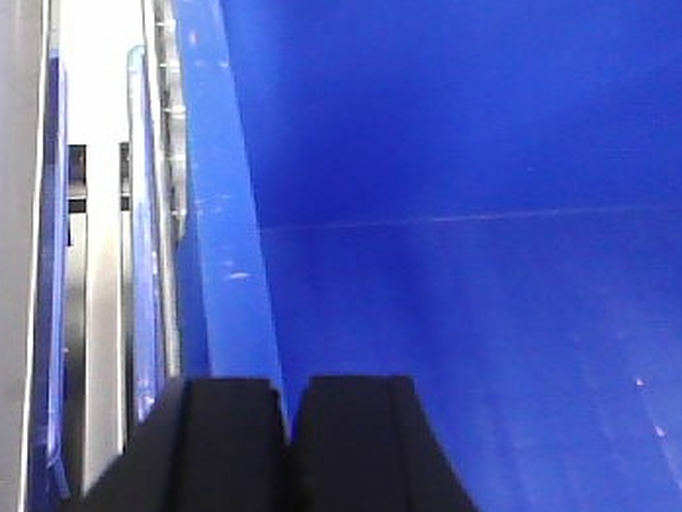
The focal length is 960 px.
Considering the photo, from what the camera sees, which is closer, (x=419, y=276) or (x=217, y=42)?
(x=217, y=42)

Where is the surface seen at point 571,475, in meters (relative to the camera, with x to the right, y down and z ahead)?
(0.089, 0.085, 0.396)

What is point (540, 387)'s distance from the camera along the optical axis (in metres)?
0.419

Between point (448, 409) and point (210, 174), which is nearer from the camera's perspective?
point (210, 174)

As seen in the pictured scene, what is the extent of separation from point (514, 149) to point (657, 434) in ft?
0.436

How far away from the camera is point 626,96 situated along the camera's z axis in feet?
1.404

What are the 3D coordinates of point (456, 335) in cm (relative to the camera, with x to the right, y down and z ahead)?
(5.0, 3.4, 43.0)

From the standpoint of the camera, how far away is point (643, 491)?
0.396 metres

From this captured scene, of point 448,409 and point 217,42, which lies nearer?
point 217,42

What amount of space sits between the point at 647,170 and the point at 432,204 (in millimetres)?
103

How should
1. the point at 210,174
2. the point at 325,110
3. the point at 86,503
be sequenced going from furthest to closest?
the point at 325,110 → the point at 210,174 → the point at 86,503

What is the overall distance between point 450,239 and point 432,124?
67 millimetres

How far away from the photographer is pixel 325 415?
0.106 m

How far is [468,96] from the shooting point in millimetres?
412

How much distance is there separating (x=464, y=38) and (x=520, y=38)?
0.94 inches

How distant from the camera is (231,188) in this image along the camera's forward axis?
10.34 inches

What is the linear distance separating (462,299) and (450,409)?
5.8 cm

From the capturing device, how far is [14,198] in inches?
15.52

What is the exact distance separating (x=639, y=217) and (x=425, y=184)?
11.4 centimetres

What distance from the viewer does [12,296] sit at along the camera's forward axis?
0.373 metres

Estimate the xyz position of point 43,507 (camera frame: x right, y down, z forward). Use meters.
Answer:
(-0.103, 0.087, 0.339)

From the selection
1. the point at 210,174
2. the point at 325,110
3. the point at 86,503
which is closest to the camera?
the point at 86,503

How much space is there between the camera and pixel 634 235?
1.573 feet
